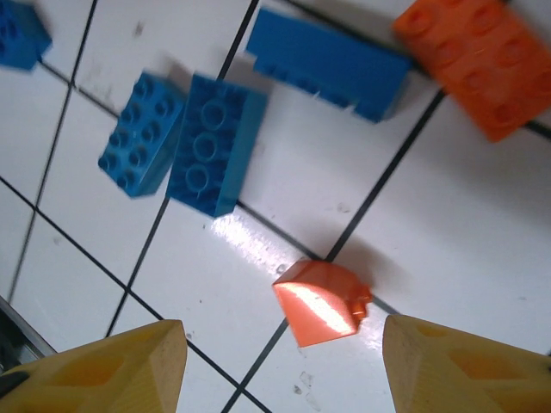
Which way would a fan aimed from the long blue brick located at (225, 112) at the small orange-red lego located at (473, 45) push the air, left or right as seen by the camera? Right.
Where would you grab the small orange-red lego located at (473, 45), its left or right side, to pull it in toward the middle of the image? Left.
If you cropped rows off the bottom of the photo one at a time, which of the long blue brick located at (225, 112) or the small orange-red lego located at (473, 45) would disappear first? The long blue brick.
